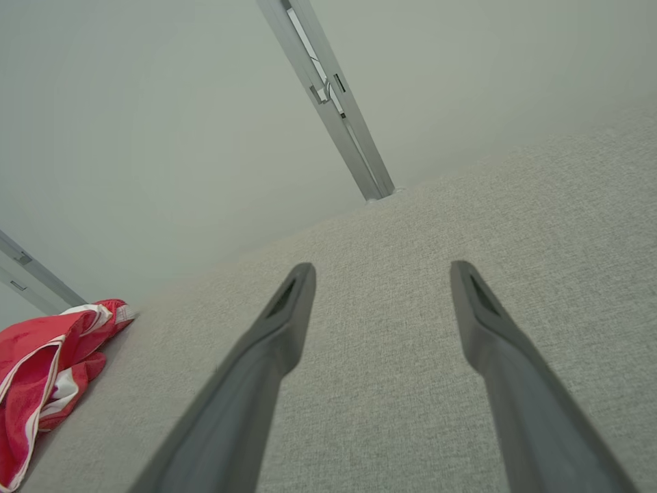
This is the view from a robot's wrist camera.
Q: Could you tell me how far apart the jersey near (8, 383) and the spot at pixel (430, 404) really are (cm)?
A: about 48.3 cm
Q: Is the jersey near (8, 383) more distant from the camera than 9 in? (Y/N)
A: Y
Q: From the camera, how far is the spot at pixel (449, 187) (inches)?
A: about 14.8 in
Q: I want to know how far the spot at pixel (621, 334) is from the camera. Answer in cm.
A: about 16.2 cm
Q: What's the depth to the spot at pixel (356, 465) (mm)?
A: about 190 mm
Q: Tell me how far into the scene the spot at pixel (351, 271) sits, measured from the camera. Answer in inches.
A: about 13.0 in
